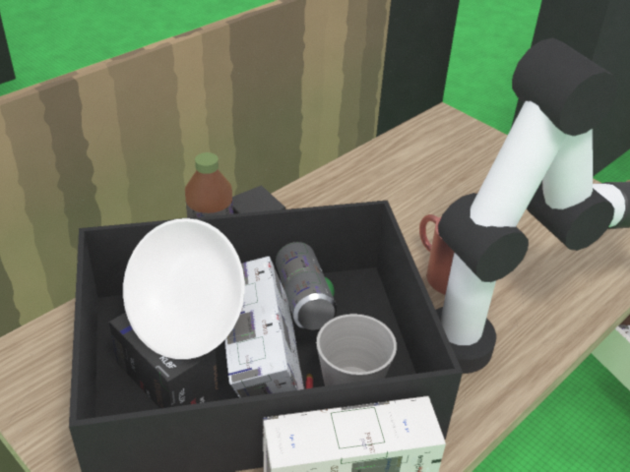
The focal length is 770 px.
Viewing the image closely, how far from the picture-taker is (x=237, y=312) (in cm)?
82.8

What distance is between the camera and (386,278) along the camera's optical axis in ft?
3.45

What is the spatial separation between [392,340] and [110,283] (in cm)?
38.8

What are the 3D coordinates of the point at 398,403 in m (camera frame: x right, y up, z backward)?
(0.086, -0.174, -0.796)

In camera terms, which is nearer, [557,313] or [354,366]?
[354,366]

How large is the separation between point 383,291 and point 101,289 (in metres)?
0.38

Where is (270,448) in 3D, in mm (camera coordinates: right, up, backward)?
(-44, -208, -749)

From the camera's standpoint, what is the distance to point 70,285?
1247mm

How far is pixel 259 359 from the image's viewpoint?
0.83 metres

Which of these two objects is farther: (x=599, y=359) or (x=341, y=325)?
(x=599, y=359)

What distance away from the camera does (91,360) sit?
2.952ft

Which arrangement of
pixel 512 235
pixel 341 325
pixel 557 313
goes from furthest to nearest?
pixel 557 313 → pixel 341 325 → pixel 512 235

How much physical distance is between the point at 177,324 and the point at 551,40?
1.684 feet

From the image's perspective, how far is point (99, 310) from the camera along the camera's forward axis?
101.6 cm

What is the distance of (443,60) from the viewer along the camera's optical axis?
7.735ft

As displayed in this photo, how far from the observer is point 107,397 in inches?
35.81

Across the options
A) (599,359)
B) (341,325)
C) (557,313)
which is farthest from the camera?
(599,359)

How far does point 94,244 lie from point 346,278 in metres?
0.34

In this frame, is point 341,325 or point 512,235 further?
point 341,325

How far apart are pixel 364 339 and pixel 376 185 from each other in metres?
0.39

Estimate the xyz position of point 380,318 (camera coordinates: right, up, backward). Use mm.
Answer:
(88, -110, -1025)

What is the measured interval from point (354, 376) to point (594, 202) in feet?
1.09

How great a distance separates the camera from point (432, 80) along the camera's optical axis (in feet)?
7.78
